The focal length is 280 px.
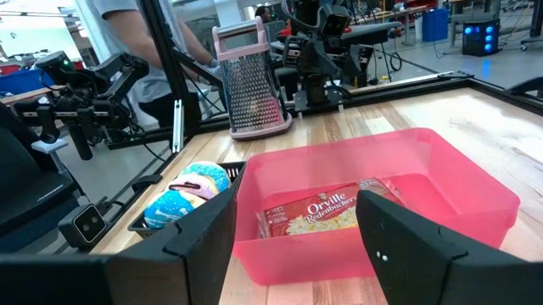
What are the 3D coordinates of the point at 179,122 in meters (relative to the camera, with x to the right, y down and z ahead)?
(-0.248, -0.088, 0.731)

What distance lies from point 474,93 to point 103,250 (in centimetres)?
79.1

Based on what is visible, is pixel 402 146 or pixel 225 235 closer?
pixel 225 235

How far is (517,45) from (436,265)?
5.75 metres

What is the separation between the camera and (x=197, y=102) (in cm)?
78.5

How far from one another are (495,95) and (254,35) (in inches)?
21.01

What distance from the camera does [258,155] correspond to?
407 millimetres

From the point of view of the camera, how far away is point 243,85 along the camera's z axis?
626mm

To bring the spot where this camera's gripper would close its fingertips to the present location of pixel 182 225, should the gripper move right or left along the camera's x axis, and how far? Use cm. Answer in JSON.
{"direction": "left", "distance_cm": 3.4}

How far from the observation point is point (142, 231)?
32.0 centimetres

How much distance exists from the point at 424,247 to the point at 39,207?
1628 millimetres

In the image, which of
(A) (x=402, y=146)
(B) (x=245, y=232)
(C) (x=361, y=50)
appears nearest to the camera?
(B) (x=245, y=232)

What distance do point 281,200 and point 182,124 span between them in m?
0.44

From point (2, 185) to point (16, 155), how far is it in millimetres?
185

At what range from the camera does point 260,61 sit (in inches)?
23.71

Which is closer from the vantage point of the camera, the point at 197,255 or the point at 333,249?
the point at 197,255

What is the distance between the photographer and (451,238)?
67mm

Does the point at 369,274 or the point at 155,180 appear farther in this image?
the point at 155,180

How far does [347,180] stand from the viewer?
0.41m

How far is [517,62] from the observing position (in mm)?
3502

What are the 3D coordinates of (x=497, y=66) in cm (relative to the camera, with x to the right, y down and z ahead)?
(289.0, -114.5, 350.7)

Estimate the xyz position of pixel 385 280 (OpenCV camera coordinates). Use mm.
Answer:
(35, 39, 85)

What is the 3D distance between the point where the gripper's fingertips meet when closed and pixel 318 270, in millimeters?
180

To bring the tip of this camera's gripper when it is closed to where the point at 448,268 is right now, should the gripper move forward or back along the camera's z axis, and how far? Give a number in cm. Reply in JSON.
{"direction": "back", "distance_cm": 5.0}

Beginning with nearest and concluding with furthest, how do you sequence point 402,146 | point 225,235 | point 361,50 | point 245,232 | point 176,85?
point 225,235 < point 245,232 < point 402,146 < point 361,50 < point 176,85

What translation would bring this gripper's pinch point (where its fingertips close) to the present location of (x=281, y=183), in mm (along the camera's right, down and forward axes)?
(3, 24, 312)

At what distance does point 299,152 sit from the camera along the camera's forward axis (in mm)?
406
